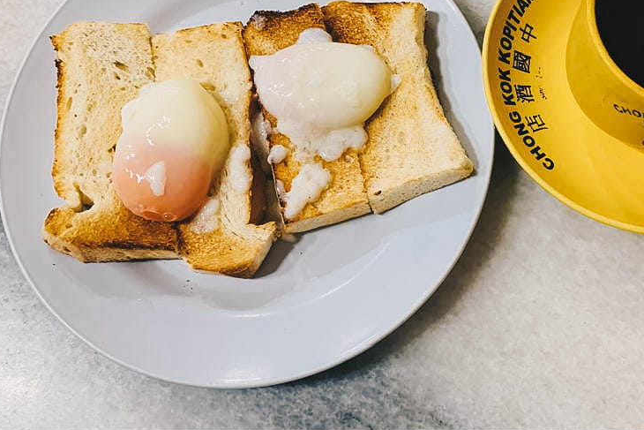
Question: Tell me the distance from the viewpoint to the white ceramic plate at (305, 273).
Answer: It's roughly 40.5 cm from the lens.

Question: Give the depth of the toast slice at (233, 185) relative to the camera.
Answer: I'd say 40.6 cm.

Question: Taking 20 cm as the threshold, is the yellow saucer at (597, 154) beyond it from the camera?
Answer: yep

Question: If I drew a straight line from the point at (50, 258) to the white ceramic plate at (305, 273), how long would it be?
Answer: About 11.5 cm apart.

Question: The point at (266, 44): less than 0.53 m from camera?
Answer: yep

